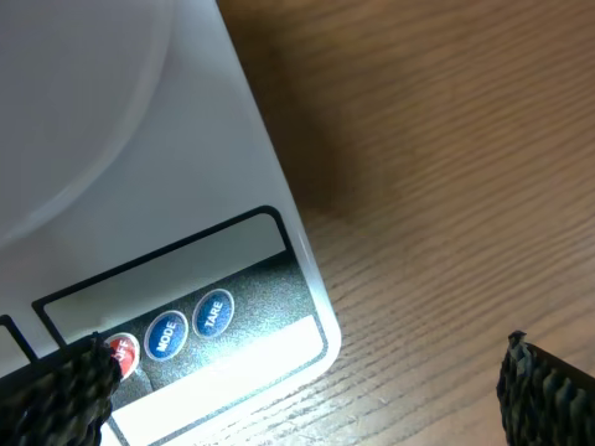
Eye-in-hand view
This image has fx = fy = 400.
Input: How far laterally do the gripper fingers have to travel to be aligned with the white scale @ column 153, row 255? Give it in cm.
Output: Left 4.2 centimetres
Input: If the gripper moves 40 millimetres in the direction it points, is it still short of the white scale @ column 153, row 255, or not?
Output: No
